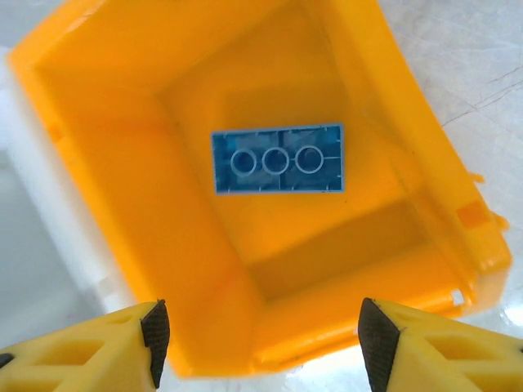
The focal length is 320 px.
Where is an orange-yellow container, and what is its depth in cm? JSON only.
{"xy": [264, 277], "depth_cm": 19.0}
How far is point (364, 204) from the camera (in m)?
0.168
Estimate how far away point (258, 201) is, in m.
0.183
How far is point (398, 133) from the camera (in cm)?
9.4
